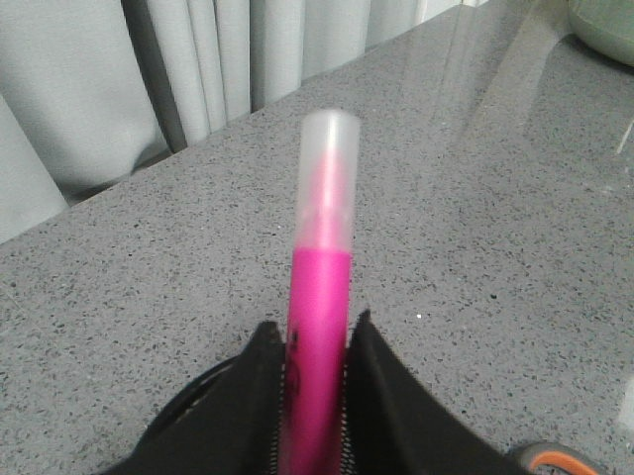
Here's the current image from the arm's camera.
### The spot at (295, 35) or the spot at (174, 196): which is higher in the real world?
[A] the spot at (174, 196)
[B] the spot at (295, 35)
B

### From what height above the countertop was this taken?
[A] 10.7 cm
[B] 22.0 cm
B

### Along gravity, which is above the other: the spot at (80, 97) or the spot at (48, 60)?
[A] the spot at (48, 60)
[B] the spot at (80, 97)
A

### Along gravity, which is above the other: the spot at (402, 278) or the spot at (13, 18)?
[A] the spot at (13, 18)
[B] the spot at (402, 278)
A

